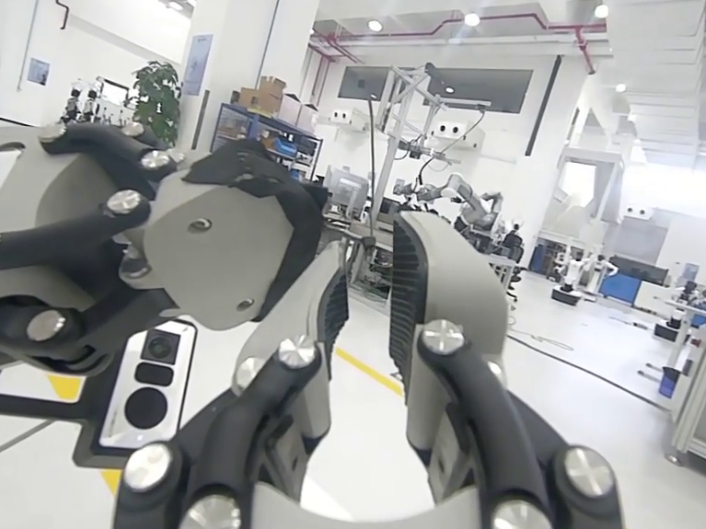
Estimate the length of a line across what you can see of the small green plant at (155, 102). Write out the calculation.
Physical size ≈ 62.8 cm
Edges: (129, 101), (179, 103)
Size in pixels = sqrt((179 - 129)^2 + (103 - 101)^2) = 50 px
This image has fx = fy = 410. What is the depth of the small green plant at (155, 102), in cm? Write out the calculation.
Distance = focal length * physical size / size in pixels = 410 * 62.8 / 50 = 515.0 cm
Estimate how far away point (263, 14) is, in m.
4.79
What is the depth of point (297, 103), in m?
5.12
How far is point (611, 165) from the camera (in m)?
6.91
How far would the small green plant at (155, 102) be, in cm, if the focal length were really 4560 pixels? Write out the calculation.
Distance = focal length * physical size / size in pixels = 4560 * 62.8 / 50 = 5727.4 cm
